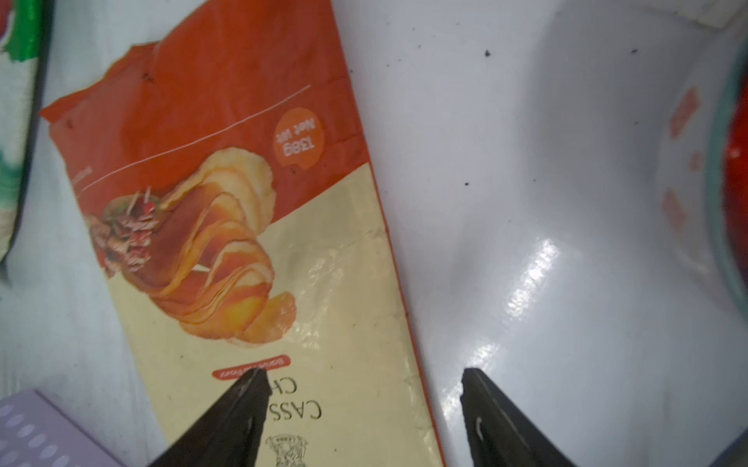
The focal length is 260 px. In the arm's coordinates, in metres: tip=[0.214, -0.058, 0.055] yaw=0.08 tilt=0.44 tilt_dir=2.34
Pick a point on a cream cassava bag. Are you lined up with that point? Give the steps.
Cream cassava bag: pixel (263, 202)
Spot straight below the gripper: (390, 324)
Gap right in the image ≈ -0.066 m
Gap up in the image ≈ 0.060 m
Image right, in the arm's axes = (cos(yaw), sin(yaw)) = (cos(0.08), sin(0.08)) = (0.997, 0.080)
Image up, in the arm's axes = (-sin(yaw), cos(yaw)) = (-0.080, 0.997)
Move = gap right · image right + gap up · image up = -0.066 · (0.997, 0.080) + 0.060 · (-0.080, 0.997) = (-0.071, 0.055) m
New position = tip + move = (0.214, -0.058) + (-0.071, 0.055) = (0.143, -0.003) m
Distance to move = √((-0.071)² + 0.055²) = 0.090 m
Lined up (within 0.02 m)? 0.090 ≥ 0.02, so no
